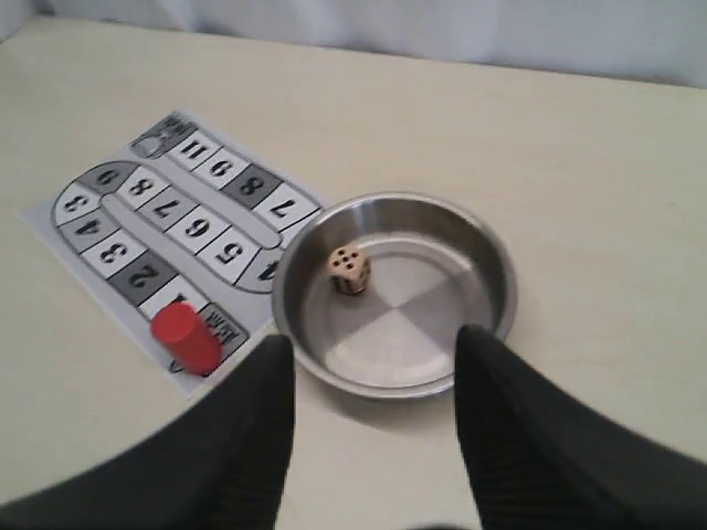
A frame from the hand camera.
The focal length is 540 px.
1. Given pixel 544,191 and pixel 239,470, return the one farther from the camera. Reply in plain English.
Of the two, pixel 544,191 and pixel 239,470, the farther is pixel 544,191.
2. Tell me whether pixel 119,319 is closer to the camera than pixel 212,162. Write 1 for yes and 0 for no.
1
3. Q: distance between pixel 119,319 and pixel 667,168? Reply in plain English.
A straight line from pixel 119,319 to pixel 667,168 would be 0.500 m long.
